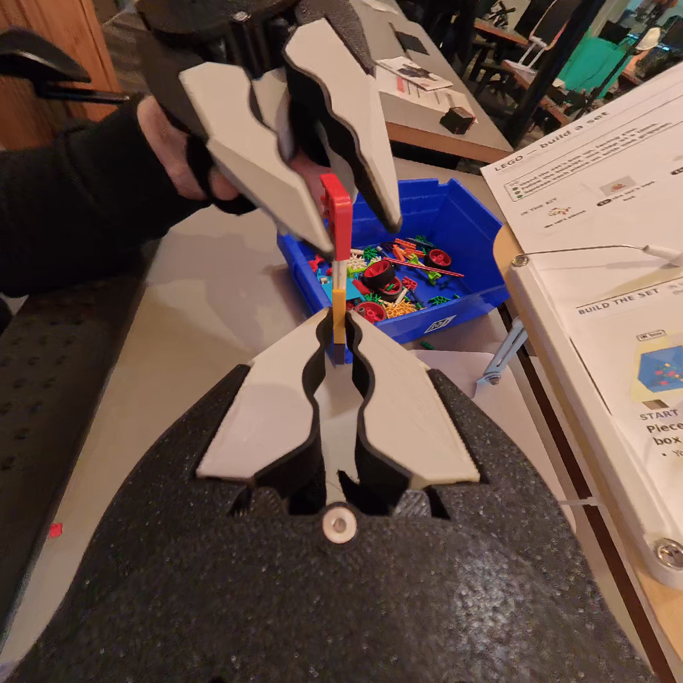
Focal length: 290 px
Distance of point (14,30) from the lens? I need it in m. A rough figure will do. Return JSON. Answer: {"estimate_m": 0.39}
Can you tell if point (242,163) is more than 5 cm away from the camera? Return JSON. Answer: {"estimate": true}
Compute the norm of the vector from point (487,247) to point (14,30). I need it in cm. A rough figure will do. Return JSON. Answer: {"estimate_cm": 72}
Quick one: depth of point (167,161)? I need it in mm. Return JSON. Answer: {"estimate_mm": 205}
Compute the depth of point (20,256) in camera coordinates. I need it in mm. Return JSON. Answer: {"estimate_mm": 243}
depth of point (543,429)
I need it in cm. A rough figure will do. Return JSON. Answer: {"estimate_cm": 36}
